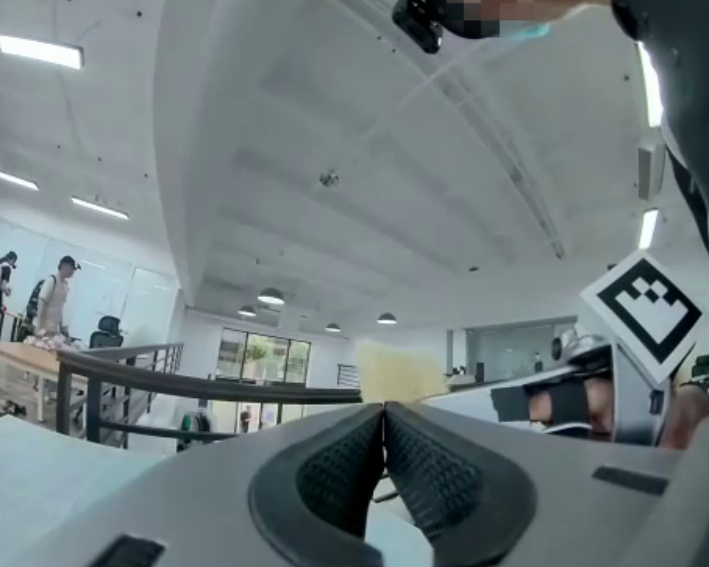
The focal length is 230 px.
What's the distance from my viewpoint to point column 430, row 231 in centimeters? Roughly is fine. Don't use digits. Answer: four hundred twenty-one centimetres
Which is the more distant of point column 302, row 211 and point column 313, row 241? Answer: point column 313, row 241
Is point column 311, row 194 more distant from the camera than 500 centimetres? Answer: no
